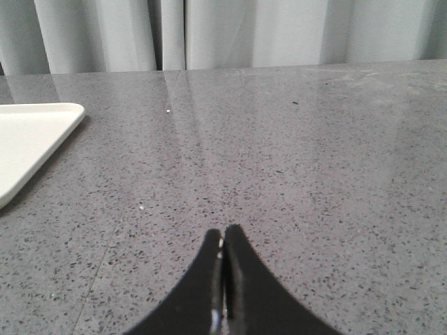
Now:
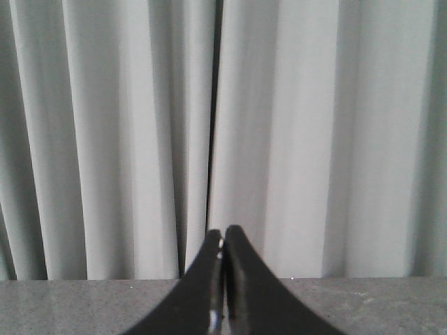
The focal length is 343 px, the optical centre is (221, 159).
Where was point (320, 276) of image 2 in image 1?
[317, 62]
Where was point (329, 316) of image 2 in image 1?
[327, 84]
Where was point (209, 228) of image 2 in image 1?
[189, 3]
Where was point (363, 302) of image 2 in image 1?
[366, 75]
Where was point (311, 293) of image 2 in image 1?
[307, 73]
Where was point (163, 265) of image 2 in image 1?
[137, 54]
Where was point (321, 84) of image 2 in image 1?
out of view
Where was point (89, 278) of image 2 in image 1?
[54, 73]
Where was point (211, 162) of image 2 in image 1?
out of view
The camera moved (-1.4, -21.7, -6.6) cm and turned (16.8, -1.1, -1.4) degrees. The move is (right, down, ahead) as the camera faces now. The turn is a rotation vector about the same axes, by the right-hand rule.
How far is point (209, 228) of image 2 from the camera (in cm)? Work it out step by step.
Same point in image 1: (189, 3)
Lens distortion: small
Corrected for the turn = (189, 3) rotated by (-16.8, 1.1, 1.4) degrees = (200, 112)
Disparity in y = 112 - 228 = -116 px
Pixels from centre = 112 - 159 = -47 px
Depth = (focal length * move down - pixels from centre * move ahead) / disparity = (343 * (-21.7) - (-47) * (-6.6)) / (-116) = (-7443.1 - 310.2) / (-116) = -7753.3 / (-116) = 66.8 cm
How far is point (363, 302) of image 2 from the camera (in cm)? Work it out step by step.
Same point in image 1: (366, 75)
Lens distortion: small
Corrected for the turn = (366, 75) rotated by (-16.8, 1.1, 1.4) degrees = (371, 181)
Disparity in y = 181 - 302 = -121 px
Pixels from centre = 181 - 159 = 22 px
Depth = (focal length * move down - pixels from centre * move ahead) / disparity = (343 * (-21.7) - 22 * (-6.6)) / (-121) = (-7443.1 - (-145.2)) / (-121) = -7297.9 / (-121) = 60.3 cm
